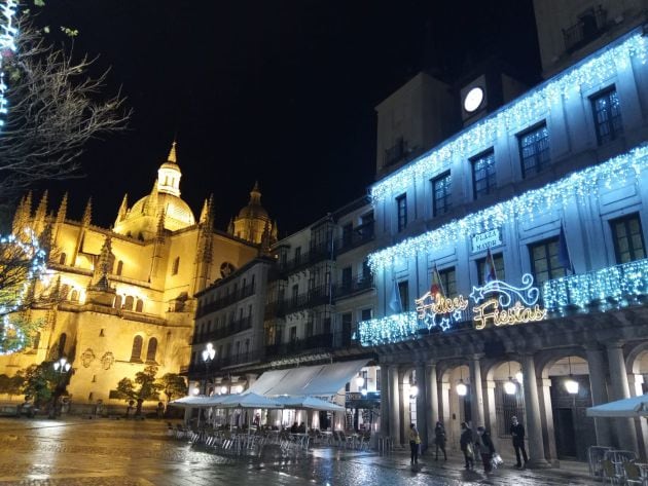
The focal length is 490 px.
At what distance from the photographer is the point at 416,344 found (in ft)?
71.8

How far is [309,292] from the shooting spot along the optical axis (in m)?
32.0

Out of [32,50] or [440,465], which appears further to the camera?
[440,465]

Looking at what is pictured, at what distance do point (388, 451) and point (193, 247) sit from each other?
5346cm

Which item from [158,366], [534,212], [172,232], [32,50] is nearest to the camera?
[32,50]

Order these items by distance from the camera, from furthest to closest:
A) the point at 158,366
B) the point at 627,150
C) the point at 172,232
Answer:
1. the point at 172,232
2. the point at 158,366
3. the point at 627,150

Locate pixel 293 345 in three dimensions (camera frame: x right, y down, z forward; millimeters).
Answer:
(-1989, 6744, 32250)

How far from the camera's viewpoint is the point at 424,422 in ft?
70.2

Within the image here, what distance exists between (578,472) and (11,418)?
4443 centimetres

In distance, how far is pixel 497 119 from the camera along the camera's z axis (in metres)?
20.4

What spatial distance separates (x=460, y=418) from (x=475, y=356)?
189 inches

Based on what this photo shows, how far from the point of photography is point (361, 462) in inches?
691

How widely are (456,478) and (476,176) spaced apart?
12.5m

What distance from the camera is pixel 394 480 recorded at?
13391 millimetres

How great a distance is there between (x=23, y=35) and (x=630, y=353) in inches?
671

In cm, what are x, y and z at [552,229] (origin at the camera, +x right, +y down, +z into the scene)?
(817, -48, 1756)

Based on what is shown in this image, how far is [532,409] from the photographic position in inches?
664

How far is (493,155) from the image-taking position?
68.1 feet

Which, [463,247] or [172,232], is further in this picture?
[172,232]

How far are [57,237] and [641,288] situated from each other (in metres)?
70.3

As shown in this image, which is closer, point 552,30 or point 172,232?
point 552,30

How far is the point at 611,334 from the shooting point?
1482cm

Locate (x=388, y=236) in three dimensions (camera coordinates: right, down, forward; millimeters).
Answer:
(3353, -322, 25656)
